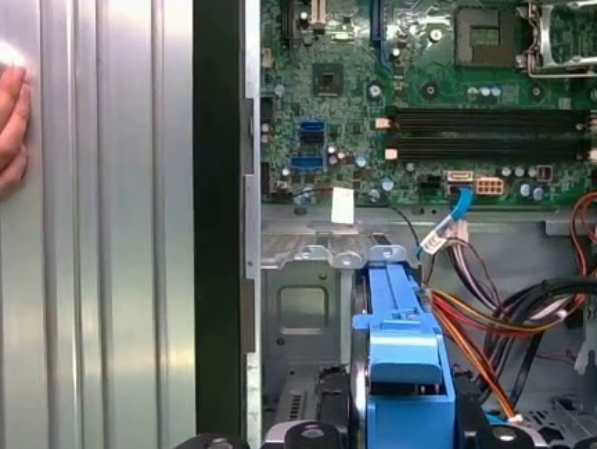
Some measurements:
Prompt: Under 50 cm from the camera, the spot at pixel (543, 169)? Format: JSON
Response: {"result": true}

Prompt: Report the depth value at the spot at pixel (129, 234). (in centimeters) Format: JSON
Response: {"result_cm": 41.2}

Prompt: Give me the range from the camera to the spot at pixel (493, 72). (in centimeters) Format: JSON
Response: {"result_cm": 36.9}

